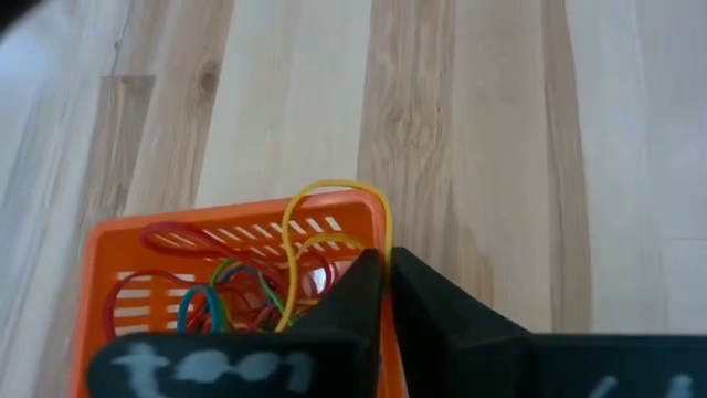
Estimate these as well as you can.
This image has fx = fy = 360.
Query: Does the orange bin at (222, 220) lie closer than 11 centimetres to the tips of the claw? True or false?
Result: True
